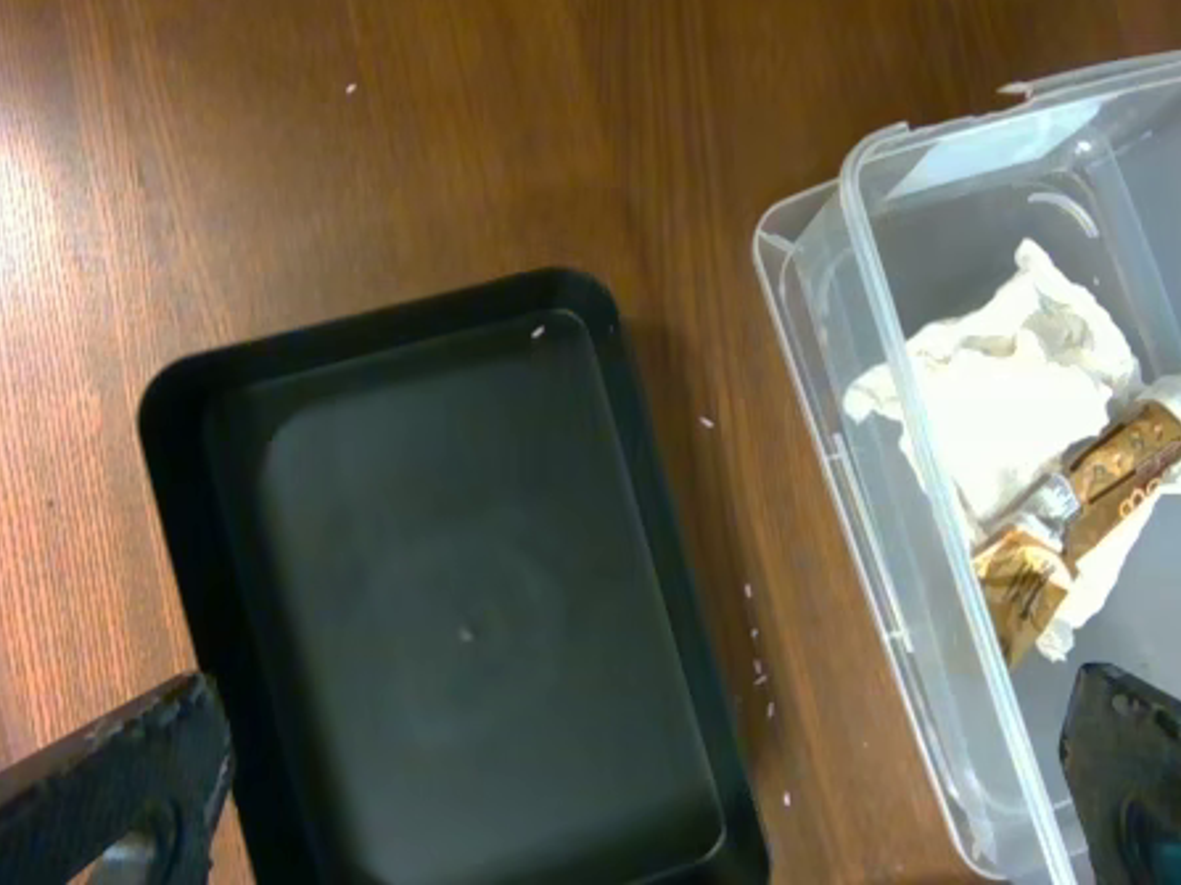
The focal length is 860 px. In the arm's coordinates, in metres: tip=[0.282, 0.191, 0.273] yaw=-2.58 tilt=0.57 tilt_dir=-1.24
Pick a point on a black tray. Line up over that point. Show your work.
Black tray: pixel (437, 585)
Going straight down, the gripper lands at: (555, 550)
Error right in the image ≈ -0.050 m
Error up in the image ≈ -0.015 m
Image right, in the arm's axes = (cos(yaw), sin(yaw)) = (cos(-2.58), sin(-2.58)) = (-0.846, -0.533)
Image up, in the arm's axes = (-sin(yaw), cos(yaw)) = (0.533, -0.846)
Move = error right * image right + error up * image up = -0.050 * (-0.846, -0.533) + (-0.015) * (0.533, -0.846) = (0.034, 0.039) m
New position = tip + move = (0.282, 0.191) + (0.034, 0.039) = (0.316, 0.230) m
Length of the move = sqrt(0.034^2 + 0.039^2) = 0.052 m
Lined up already (within 0.02 m)? 0.052 >= 0.02, so no
